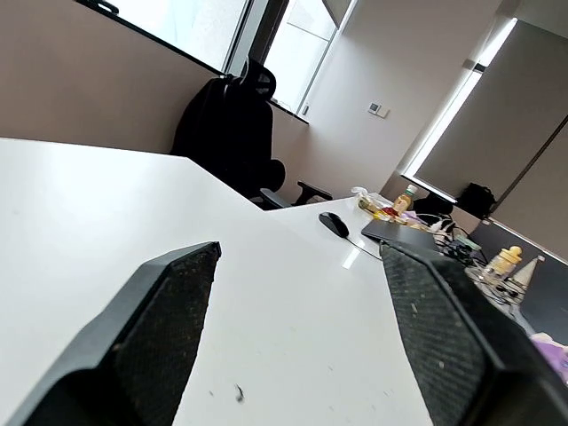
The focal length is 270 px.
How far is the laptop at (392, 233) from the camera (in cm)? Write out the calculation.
Actual size: about 23.3 cm
Edge pixels: (364, 228), (434, 242)
Size in pixels = sqrt((434 - 364)^2 + (242 - 228)^2) = 71 px
Distance = focal length * actual size / size in pixels = 270 * 23.3 / 71 = 88.6 cm
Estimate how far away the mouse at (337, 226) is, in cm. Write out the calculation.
Actual size: about 8.9 cm
Edge pixels: (324, 213), (347, 236)
Size in pixels = sqrt((347 - 324)^2 + (236 - 213)^2) = 33 px
Distance = focal length * actual size / size in pixels = 270 * 8.9 / 33 = 72.8 cm
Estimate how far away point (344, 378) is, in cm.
29.2
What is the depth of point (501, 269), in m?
1.084
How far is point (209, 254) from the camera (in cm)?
9.2
